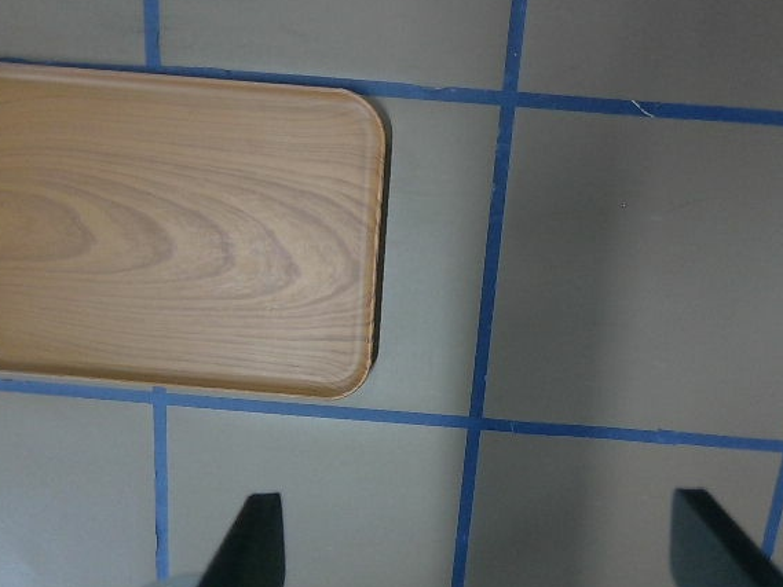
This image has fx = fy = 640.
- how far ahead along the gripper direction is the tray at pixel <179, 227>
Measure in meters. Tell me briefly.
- 0.307 m.
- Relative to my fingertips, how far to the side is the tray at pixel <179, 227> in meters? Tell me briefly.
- For the tray at pixel <179, 227>: 0.190 m to the left.
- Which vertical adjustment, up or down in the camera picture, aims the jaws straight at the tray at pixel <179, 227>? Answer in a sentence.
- Move up in the image.
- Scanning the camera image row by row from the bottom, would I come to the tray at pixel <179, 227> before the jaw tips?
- No.
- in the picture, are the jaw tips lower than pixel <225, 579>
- No.
